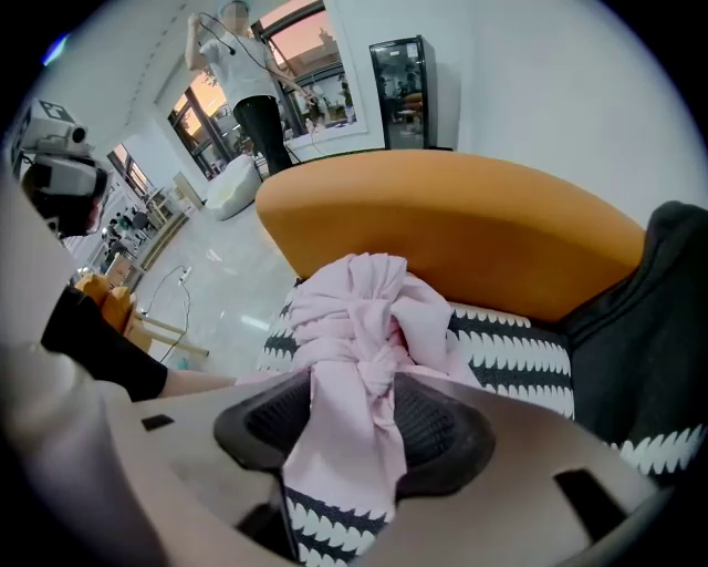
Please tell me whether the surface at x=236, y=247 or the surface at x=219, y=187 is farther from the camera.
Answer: the surface at x=219, y=187
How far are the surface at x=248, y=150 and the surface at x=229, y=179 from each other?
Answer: 1.03 m
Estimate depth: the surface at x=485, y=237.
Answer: 0.13 m
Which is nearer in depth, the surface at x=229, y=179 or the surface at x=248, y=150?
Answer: the surface at x=229, y=179
